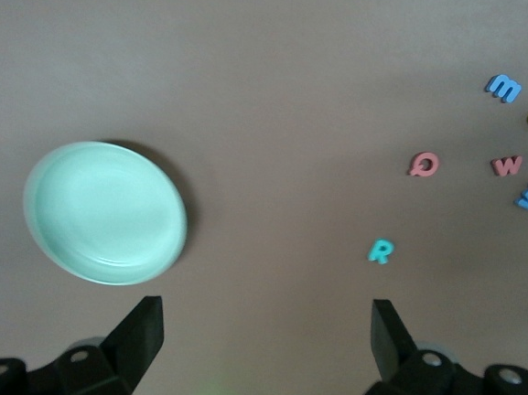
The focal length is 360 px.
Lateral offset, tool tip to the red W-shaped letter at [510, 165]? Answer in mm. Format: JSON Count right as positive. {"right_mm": 304}
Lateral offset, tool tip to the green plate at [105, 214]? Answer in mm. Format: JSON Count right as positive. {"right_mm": -240}
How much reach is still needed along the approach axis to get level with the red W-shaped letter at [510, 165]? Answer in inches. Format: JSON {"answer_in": 12}
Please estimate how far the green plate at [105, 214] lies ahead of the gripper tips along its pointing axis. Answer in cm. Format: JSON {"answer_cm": 31}
